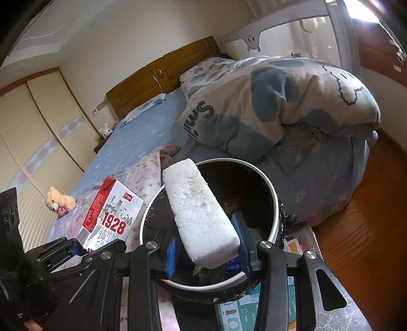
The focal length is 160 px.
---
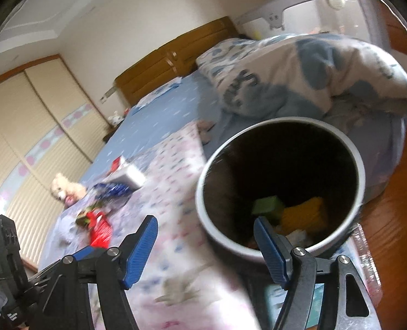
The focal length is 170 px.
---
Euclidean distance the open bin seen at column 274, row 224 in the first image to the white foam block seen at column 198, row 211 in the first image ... 10cm
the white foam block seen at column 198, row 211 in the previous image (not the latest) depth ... 9cm
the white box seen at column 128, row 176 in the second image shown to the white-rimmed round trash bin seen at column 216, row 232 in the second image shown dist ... 23cm
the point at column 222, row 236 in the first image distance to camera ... 8cm
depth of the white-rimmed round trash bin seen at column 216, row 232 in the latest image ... 16cm
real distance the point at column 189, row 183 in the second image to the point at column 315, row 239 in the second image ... 22cm
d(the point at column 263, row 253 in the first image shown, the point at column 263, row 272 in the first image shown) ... 1cm
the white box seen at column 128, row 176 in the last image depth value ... 31cm
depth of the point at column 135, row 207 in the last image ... 29cm
